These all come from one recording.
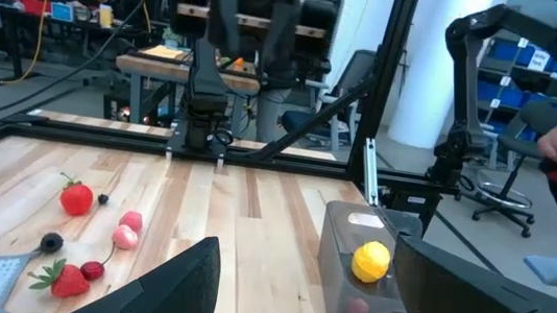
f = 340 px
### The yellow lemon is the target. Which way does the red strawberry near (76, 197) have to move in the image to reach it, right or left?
right

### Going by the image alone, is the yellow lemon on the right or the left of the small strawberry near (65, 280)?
right

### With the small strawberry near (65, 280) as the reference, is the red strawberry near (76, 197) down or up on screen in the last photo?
up

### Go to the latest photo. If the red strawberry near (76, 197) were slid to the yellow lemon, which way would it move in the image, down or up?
down

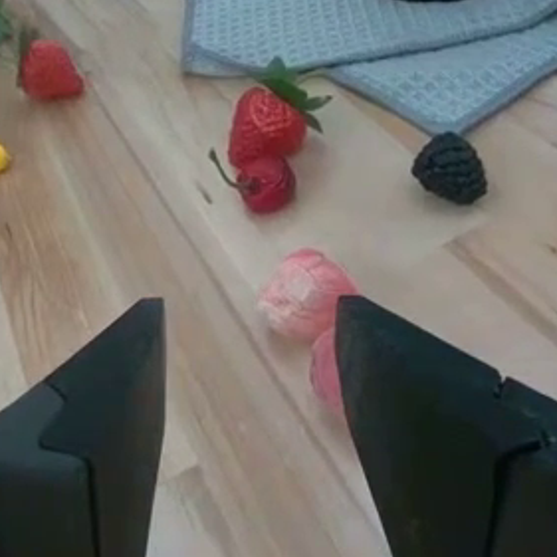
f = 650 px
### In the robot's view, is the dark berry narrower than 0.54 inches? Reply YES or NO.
NO

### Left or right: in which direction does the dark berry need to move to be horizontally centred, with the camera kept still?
left

